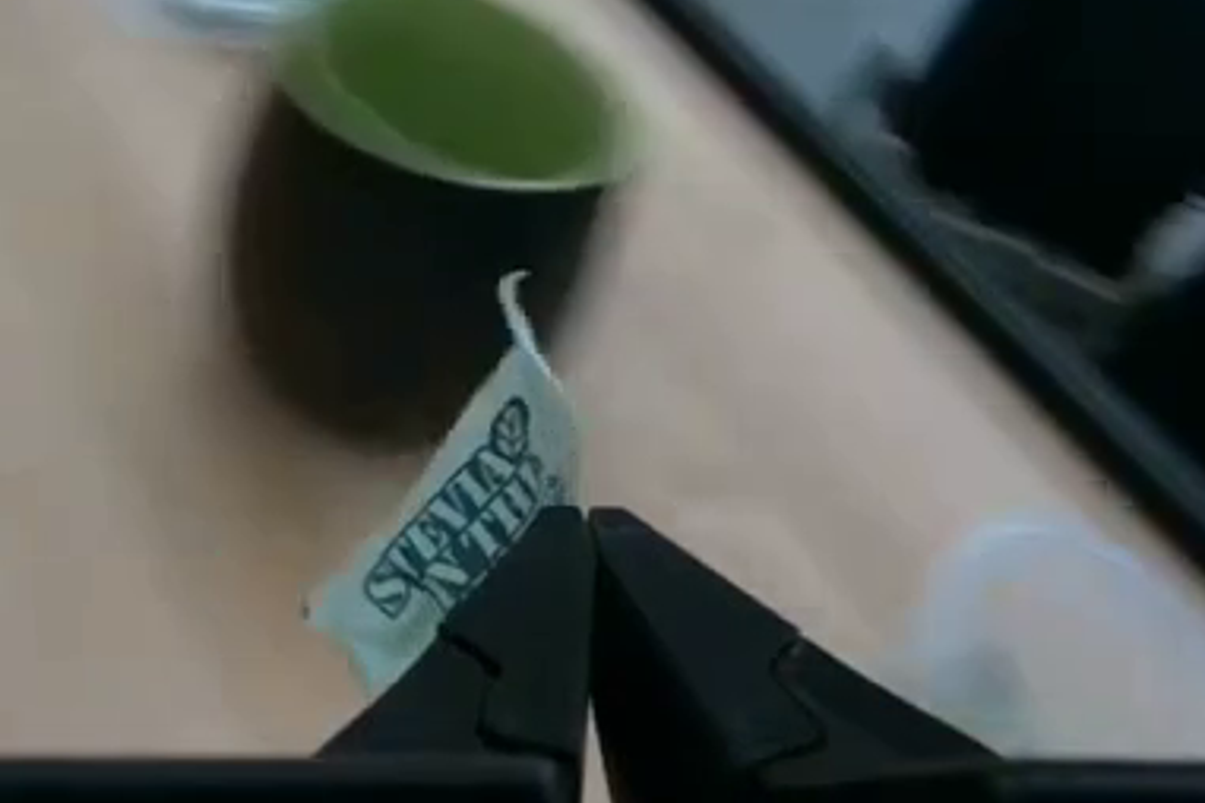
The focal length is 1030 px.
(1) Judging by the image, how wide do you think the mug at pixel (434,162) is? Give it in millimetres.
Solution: around 79 millimeters
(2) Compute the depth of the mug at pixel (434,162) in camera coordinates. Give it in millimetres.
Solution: around 212 millimeters
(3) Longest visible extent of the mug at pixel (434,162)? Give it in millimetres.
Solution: around 117 millimeters
